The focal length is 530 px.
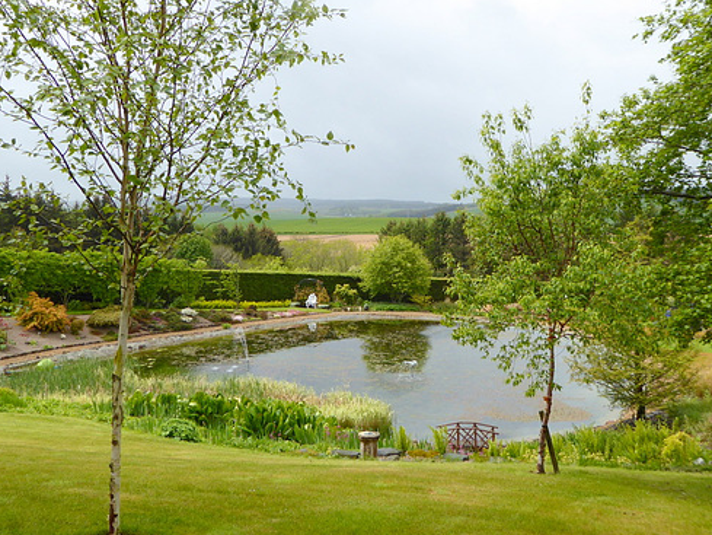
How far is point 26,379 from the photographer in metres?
14.9

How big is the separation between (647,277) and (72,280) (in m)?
26.3

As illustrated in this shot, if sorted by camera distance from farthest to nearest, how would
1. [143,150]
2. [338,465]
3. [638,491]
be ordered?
1. [338,465]
2. [638,491]
3. [143,150]

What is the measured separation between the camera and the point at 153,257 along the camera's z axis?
14.3ft

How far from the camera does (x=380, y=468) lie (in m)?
8.14

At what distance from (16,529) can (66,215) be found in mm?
2646

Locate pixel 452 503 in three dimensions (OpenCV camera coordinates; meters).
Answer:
(1.11, 2.71, 6.08)

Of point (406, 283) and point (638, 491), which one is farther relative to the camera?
point (406, 283)

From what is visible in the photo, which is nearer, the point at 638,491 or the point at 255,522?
the point at 255,522

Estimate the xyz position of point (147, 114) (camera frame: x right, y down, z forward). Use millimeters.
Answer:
(-1568, -1153, 3989)

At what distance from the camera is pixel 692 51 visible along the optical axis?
28.2 ft

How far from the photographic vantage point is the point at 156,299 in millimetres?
29811

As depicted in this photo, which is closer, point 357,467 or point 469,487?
point 469,487

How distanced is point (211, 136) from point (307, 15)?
1358mm

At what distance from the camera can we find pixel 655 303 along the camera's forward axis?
8140mm

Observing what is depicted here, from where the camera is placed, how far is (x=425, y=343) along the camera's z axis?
25.8m

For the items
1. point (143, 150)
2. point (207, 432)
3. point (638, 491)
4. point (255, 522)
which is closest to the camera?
point (143, 150)

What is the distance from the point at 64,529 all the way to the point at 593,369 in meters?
11.3

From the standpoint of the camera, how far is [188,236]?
15.1 ft

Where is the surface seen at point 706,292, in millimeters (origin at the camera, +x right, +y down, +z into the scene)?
(4891, 344, 7286)

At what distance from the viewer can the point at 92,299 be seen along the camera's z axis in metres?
28.3

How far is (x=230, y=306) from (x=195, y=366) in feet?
49.6

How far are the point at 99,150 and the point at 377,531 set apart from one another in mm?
4142
